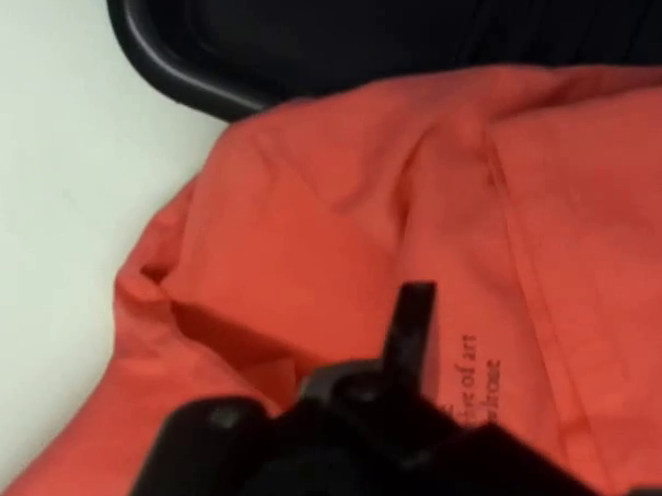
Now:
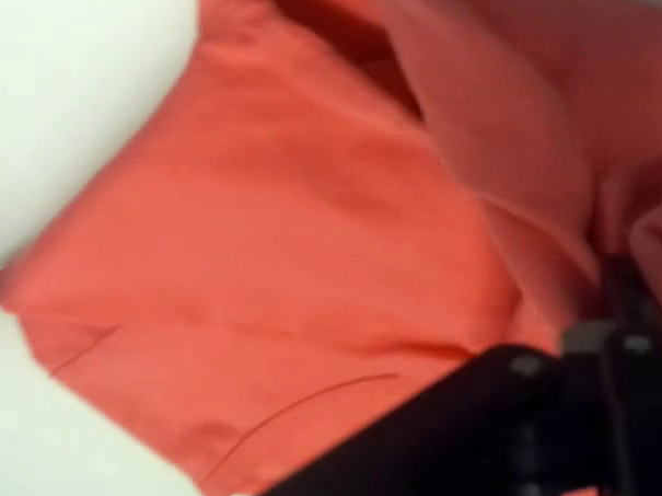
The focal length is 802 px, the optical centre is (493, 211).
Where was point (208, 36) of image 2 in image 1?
[121, 353]
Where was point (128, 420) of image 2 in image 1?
out of view
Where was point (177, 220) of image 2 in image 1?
out of view
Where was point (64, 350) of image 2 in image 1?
out of view
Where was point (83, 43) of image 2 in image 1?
[18, 363]
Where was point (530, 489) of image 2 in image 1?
on the gripper
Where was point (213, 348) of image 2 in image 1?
out of view
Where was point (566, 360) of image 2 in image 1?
on the gripper
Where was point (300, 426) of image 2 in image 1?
out of view
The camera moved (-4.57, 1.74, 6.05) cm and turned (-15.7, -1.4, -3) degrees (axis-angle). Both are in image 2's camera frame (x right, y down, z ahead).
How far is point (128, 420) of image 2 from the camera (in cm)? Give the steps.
Match in image 1: out of view, so can't triangulate
Depth by eye ≈ 33.5 cm
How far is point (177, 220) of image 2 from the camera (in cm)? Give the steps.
Match in image 1: out of view, so can't triangulate
Depth by eye ≈ 27.5 cm
